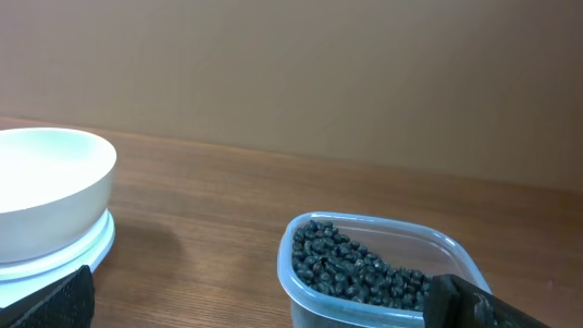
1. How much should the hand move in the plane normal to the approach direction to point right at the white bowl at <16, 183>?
You'd move 26.4 cm to the left and 10.3 cm down.
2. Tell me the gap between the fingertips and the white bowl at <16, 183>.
That's about 37.8 cm.
